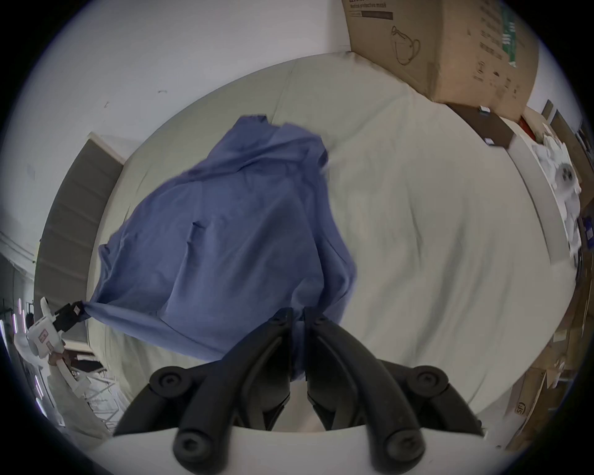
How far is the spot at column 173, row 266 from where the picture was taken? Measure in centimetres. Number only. 24.6
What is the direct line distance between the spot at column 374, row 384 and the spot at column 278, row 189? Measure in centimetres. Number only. 23.1
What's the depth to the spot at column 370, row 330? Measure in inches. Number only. 6.0
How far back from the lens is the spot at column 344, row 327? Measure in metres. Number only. 0.161
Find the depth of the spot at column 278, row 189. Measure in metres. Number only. 0.234
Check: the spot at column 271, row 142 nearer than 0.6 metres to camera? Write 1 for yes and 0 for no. 1
